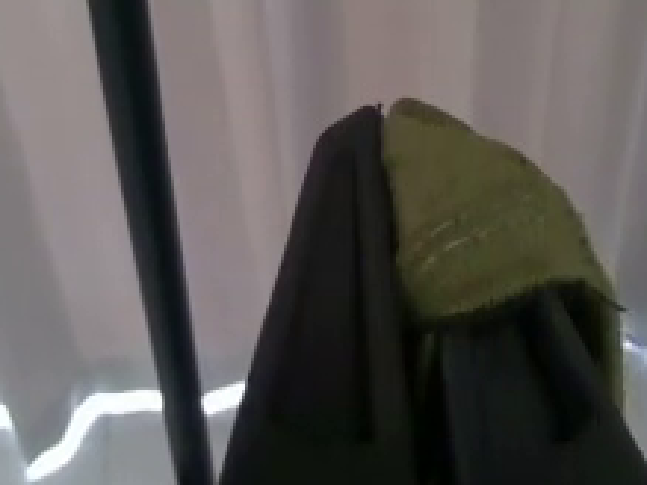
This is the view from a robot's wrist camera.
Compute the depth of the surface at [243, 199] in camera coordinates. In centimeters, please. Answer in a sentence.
The estimated depth of the surface at [243, 199] from the camera is 122.1 cm.
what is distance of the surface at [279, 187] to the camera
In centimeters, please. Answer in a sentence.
The surface at [279, 187] is at a depth of 116.7 cm.
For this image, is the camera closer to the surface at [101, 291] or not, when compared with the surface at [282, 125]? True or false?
False.
